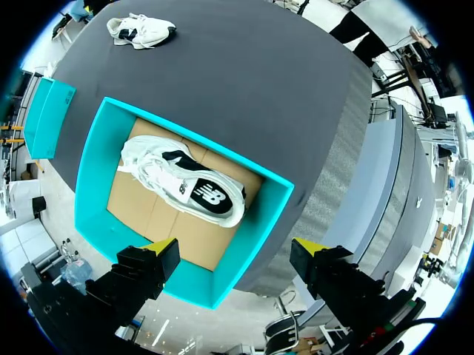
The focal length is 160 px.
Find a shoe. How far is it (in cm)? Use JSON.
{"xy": [160, 162], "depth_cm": 24.4}
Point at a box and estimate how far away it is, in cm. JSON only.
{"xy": [193, 284], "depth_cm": 29.5}
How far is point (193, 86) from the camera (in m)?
0.321
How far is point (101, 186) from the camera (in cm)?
28.1
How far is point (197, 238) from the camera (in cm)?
35.9
